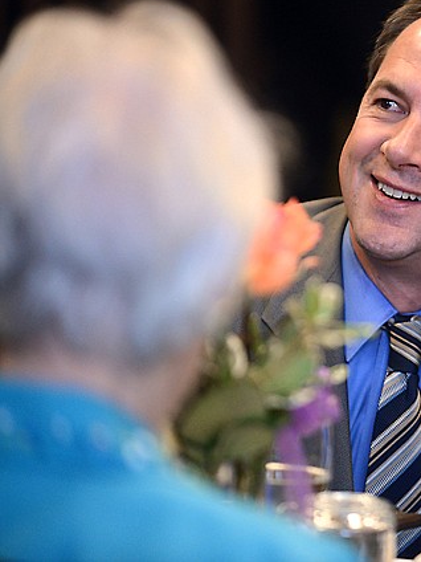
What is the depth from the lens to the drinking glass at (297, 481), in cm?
474.8
